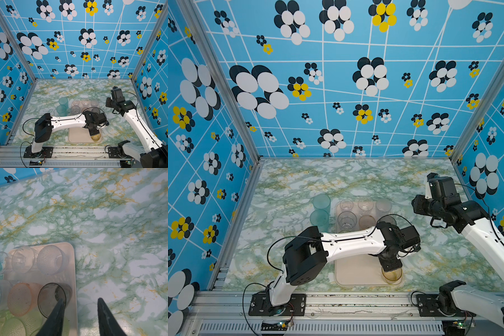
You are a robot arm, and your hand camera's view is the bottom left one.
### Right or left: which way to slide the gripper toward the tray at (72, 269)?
Should be left.

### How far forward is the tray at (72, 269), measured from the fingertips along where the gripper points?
Around 179 mm to go.

